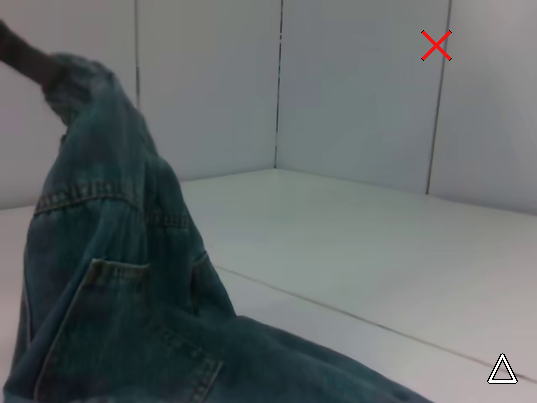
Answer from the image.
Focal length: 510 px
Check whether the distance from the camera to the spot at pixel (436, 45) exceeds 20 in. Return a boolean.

true

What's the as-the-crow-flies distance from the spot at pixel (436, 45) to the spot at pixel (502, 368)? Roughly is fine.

Roughly 28 in.

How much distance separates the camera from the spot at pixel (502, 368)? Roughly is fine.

It's 15 in away.

